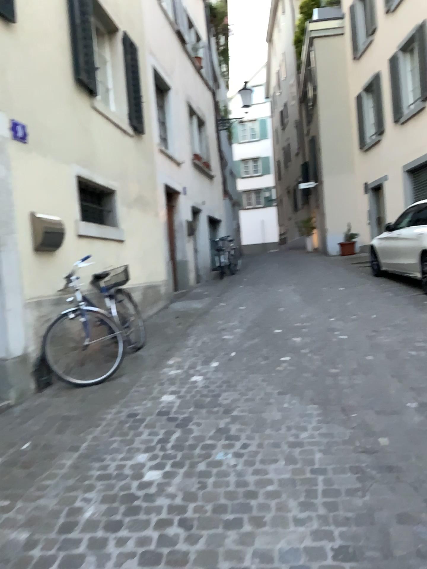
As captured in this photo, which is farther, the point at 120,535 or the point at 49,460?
the point at 49,460

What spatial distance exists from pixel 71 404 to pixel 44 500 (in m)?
1.23

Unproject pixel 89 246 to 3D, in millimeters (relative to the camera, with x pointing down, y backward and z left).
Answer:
(-328, -4957, 1285)

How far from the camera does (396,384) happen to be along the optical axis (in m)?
3.53

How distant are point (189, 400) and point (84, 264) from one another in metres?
1.79

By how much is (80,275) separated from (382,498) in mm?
3184

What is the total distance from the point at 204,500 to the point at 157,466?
1.40ft

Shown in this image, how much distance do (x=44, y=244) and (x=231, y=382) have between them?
1.96m

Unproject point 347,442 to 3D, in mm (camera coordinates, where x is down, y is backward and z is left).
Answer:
(926, -2689, -758)

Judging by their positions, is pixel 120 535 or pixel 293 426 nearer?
pixel 120 535

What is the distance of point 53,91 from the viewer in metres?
4.46

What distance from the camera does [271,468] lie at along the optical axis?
2467mm

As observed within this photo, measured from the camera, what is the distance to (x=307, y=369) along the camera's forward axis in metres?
4.03

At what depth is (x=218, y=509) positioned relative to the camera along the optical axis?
2.16 metres

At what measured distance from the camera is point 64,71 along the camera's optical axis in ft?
15.2

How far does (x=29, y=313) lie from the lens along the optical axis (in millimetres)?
3916

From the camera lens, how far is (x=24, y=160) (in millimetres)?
3953

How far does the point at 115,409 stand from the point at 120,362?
105 cm

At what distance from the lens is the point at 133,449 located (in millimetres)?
2812

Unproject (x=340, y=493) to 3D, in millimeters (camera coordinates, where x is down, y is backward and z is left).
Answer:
(1000, -2215, -593)
